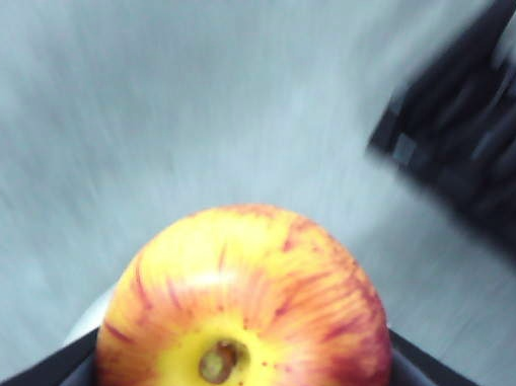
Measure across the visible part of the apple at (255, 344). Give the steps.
Real span ≈ 7.5 cm
Opposite edges: (96, 346), (389, 343)
Span in the image = √((389 − 96)² + (346 − 343)²) = 293 px
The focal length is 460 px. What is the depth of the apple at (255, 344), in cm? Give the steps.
Distance = focal length × real span ÷ span in the image = 460 × 7.5 ÷ 293 = 11.8 cm
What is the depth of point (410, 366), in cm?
12.0
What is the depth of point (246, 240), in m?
0.11
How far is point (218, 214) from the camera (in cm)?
12.3
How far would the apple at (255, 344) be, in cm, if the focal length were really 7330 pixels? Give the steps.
Distance = focal length × real span ÷ span in the image = 7330 × 7.5 ÷ 293 = 187.6 cm
